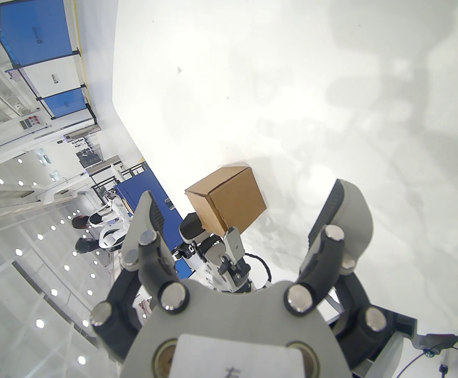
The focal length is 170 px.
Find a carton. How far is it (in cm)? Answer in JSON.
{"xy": [229, 200], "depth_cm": 24.0}
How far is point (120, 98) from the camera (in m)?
0.52
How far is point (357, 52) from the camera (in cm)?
11.7
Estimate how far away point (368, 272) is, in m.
0.21
